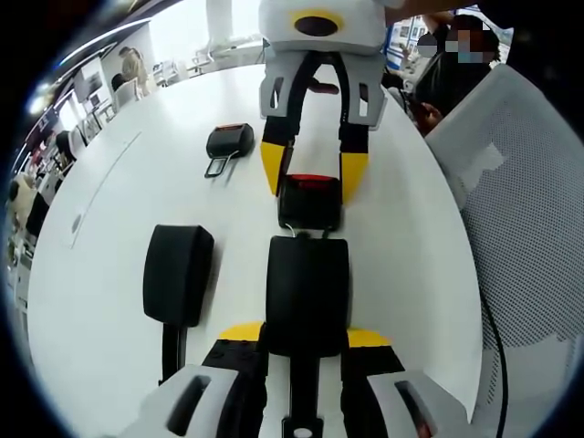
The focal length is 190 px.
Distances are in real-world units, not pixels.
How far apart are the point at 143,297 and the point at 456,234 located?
0.976 ft

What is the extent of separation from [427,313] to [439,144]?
0.871ft

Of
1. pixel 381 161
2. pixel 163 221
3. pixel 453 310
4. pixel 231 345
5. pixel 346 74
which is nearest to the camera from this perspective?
pixel 231 345

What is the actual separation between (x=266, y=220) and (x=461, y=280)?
196mm

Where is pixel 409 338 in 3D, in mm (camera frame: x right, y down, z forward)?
(84, 81, 117)

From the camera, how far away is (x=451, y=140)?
0.688 feet

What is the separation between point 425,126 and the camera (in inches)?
17.27

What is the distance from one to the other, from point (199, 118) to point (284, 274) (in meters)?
0.33

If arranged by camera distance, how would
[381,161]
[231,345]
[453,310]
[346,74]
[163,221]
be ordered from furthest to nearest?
[381,161]
[163,221]
[453,310]
[346,74]
[231,345]

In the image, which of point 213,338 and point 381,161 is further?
point 381,161

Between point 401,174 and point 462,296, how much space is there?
0.488ft

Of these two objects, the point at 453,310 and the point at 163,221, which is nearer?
the point at 453,310

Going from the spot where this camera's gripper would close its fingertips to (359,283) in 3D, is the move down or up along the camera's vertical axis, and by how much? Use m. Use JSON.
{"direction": "up", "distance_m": 0.022}

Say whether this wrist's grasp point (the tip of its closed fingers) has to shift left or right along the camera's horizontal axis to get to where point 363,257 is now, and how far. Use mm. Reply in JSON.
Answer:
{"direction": "right", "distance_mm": 47}

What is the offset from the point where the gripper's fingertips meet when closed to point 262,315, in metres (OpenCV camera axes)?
(-0.031, -0.002, 0.012)

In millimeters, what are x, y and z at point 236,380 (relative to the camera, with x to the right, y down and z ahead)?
(-23, 53, 53)

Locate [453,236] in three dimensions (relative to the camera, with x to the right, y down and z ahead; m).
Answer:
(0.161, 0.002, 0.159)

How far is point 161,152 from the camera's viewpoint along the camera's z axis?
0.22 metres

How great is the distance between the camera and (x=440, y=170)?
0.682 feet

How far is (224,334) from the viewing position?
0.289ft

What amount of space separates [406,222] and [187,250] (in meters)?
0.19

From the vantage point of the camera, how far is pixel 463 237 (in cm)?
15.9

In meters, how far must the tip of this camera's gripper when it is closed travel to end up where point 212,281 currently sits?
0.08

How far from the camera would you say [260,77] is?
37.0 cm

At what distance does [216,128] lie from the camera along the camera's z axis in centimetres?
19.9

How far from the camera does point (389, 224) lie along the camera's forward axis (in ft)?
0.54

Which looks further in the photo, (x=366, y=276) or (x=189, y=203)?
(x=189, y=203)
